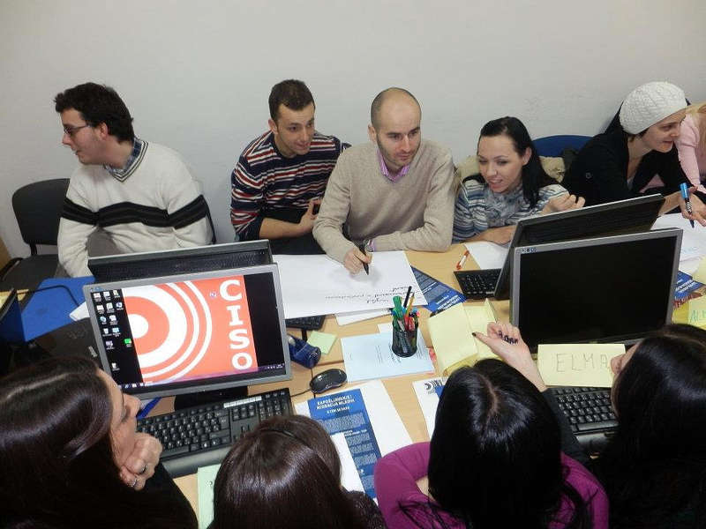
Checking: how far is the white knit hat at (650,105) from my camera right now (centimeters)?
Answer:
205.8cm.
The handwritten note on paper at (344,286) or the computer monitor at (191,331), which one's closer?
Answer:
The computer monitor.
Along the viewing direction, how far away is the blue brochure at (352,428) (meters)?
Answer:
1.275m.
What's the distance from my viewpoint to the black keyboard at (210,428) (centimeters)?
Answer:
127.0cm.
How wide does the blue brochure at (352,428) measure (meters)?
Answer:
0.092m.
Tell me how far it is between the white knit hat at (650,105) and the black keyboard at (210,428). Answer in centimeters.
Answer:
177.9cm.
